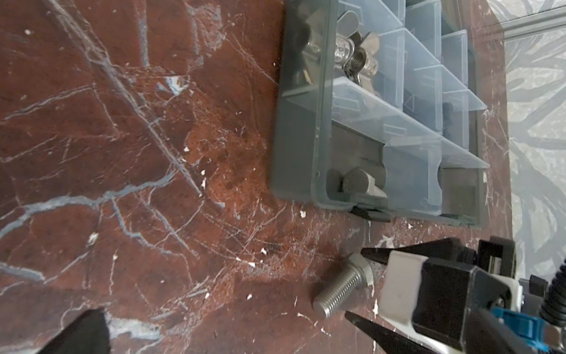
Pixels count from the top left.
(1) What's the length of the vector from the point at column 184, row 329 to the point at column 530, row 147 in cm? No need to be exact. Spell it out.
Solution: seventy-nine centimetres
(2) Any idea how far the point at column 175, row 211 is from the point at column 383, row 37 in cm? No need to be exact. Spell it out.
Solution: nineteen centimetres
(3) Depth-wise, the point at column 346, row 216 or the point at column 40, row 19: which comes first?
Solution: the point at column 40, row 19
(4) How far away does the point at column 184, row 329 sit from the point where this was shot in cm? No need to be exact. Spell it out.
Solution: nineteen centimetres
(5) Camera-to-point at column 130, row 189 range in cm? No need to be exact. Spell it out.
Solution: seventeen centimetres
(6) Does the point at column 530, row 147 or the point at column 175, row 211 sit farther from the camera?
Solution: the point at column 530, row 147
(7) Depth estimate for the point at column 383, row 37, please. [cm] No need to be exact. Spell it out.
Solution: twenty-six centimetres
